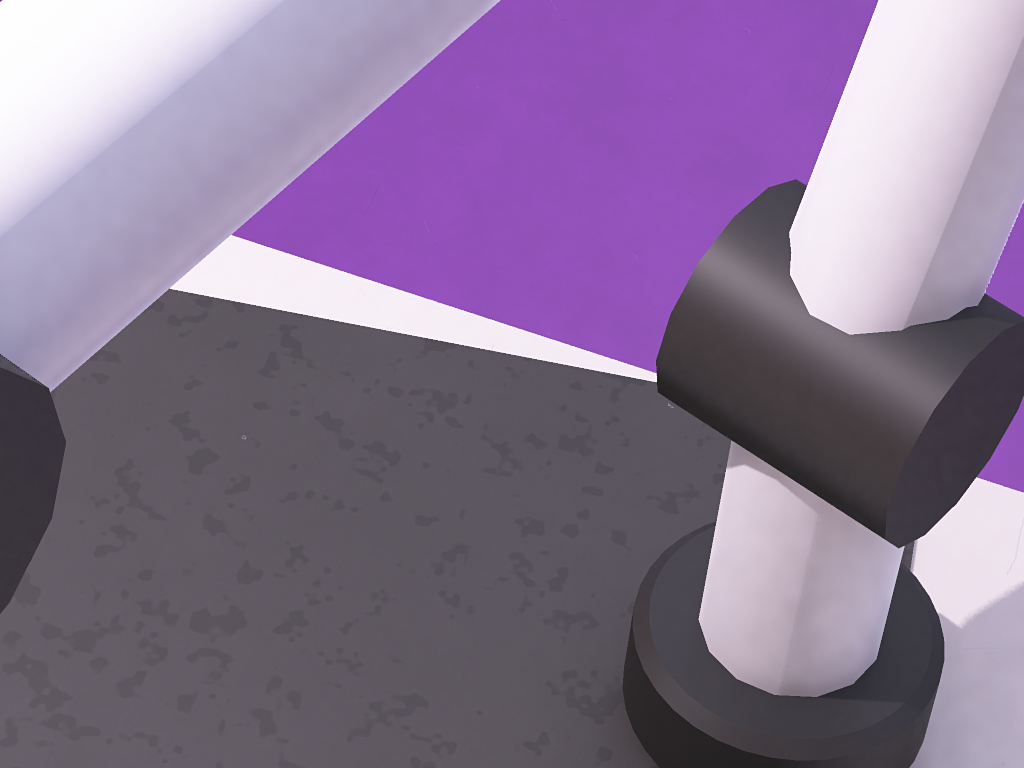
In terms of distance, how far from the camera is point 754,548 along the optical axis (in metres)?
0.881

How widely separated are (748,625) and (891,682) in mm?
47

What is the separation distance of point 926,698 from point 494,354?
0.187 meters

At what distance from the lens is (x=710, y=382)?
842 millimetres

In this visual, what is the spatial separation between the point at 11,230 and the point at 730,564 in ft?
1.402

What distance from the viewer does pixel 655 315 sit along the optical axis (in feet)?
6.990

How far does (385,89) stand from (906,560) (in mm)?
482

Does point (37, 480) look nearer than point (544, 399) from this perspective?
Yes

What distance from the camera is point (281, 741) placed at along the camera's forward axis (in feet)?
3.070

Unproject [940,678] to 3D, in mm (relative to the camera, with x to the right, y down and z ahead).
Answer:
(114, 78, 928)

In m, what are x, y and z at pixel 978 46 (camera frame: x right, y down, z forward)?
(0.105, -0.076, 0.783)

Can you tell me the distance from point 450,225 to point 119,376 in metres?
1.156

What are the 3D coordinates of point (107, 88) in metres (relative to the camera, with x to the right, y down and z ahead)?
(-0.058, -0.043, 0.503)

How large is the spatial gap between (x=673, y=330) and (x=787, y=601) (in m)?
0.087

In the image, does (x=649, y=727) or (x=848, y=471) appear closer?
(x=848, y=471)

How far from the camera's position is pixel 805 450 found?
0.832m

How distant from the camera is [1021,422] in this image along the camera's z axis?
2093 millimetres

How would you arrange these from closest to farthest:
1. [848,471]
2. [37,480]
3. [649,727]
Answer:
[37,480] < [848,471] < [649,727]

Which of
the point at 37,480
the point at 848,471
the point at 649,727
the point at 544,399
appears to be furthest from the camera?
the point at 544,399

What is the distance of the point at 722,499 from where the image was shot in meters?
0.891

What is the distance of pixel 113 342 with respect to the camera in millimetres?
1029

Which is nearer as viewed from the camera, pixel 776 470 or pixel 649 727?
pixel 776 470

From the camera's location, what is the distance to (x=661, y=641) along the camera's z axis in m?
0.924
